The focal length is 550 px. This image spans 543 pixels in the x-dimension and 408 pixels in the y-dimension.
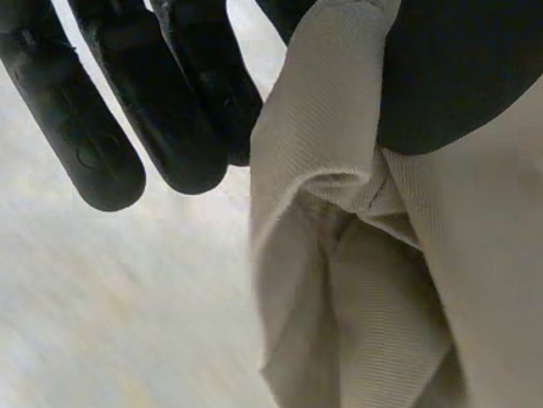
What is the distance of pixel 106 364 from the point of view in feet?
1.847

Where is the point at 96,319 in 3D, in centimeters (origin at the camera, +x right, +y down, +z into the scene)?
(-19.0, 12.6, 58.6)

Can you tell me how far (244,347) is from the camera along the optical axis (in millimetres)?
542

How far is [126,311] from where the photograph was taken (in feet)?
1.913

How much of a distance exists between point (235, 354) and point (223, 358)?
0.013 m

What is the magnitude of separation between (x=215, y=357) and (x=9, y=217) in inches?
12.82

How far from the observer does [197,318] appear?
0.565 meters

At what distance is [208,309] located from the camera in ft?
1.857

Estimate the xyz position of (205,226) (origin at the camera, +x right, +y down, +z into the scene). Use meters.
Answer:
(-0.074, 0.025, 0.607)

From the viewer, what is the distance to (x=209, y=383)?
534 millimetres

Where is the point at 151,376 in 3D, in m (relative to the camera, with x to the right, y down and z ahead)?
(-0.122, 0.175, 0.548)

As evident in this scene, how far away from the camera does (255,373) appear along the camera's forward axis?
0.530 meters

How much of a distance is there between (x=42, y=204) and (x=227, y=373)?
31.9cm

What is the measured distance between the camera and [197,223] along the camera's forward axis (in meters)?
0.611

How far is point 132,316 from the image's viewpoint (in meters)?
0.578
